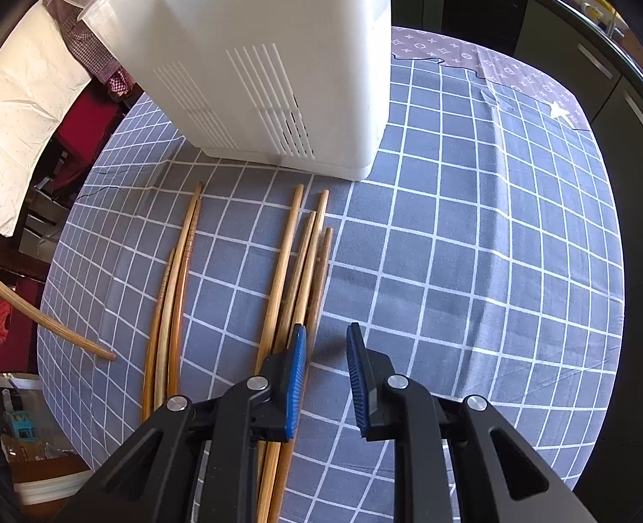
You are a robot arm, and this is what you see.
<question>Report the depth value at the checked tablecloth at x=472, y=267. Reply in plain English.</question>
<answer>Roughly 5.0 inches.</answer>
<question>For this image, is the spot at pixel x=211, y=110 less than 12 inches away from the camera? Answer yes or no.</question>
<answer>yes</answer>
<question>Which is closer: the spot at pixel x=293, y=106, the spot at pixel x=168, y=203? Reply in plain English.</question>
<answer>That would be the spot at pixel x=293, y=106.</answer>
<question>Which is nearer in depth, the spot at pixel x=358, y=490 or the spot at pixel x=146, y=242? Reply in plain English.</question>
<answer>Pretty sure it's the spot at pixel x=358, y=490.</answer>
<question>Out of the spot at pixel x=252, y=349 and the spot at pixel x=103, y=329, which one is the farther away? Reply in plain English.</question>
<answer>That would be the spot at pixel x=103, y=329.</answer>
